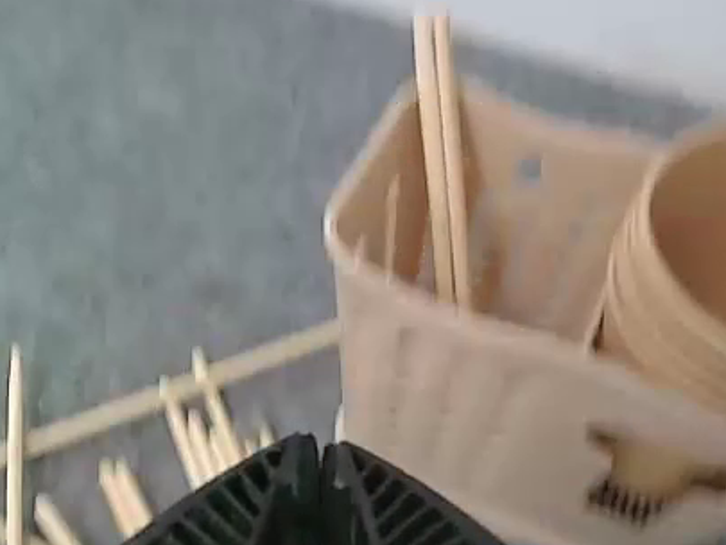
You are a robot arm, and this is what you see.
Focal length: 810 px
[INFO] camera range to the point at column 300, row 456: 12 centimeters
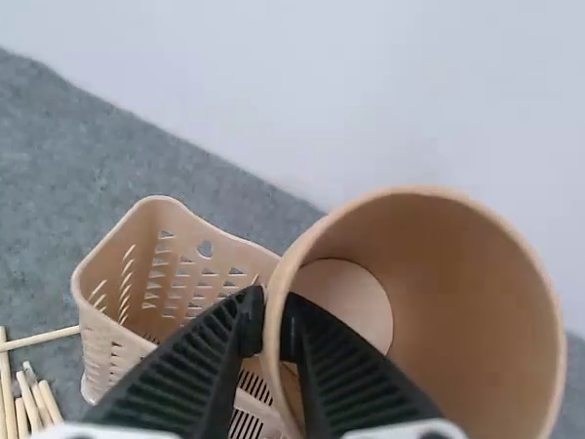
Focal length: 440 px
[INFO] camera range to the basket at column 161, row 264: 28 centimeters
